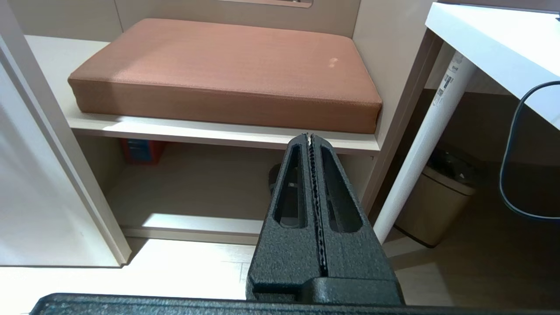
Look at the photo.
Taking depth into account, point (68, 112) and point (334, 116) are 0.601 m apart.
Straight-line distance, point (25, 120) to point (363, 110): 0.640 m.
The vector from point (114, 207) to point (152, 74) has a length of 0.491 m.
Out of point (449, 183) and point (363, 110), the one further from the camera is point (449, 183).
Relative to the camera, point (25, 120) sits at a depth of 0.481 m.
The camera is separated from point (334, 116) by 0.631 m.
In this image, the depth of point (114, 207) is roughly 0.877 m.
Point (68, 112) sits 0.636 m from the camera.
